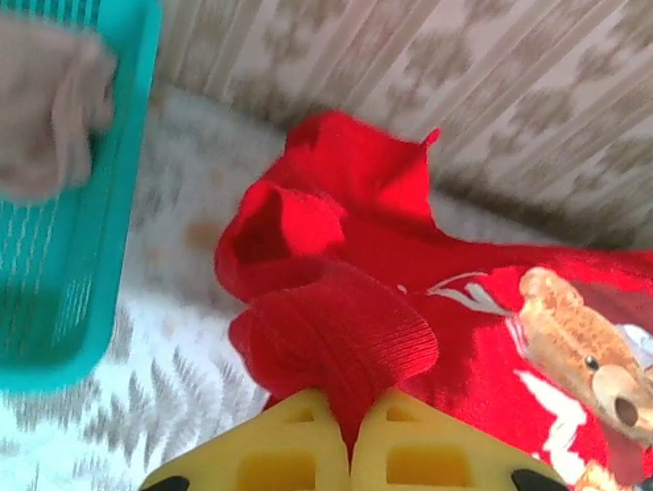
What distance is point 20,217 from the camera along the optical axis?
40.6cm

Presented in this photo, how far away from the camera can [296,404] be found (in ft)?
0.28

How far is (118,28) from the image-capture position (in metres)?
0.44

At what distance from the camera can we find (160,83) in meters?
0.53

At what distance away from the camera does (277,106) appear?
570 millimetres

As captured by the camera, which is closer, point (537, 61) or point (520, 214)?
point (537, 61)

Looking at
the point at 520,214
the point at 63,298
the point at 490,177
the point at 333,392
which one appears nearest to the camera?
the point at 333,392

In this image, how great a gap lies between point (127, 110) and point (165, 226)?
122 millimetres

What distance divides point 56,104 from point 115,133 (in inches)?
2.29

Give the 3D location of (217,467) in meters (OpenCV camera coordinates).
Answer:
(-0.014, 0.028, 0.067)

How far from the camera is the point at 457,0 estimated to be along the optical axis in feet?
1.47

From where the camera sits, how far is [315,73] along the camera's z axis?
20.81 inches

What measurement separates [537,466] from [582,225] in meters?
0.75

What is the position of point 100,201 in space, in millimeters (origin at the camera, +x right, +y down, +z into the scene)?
(-156, -31, 359)

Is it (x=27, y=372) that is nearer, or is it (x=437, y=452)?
(x=437, y=452)

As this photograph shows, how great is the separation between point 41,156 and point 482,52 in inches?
15.83

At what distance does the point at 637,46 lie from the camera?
0.47 metres

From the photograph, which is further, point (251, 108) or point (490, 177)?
point (490, 177)

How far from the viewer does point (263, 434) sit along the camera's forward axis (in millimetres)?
75

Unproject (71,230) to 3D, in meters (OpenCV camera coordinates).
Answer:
(-0.204, -0.012, 0.416)

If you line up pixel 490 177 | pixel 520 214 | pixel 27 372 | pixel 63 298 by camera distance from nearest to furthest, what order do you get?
pixel 27 372
pixel 63 298
pixel 490 177
pixel 520 214

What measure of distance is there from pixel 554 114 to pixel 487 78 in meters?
0.10

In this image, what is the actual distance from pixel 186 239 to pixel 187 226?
0.046ft
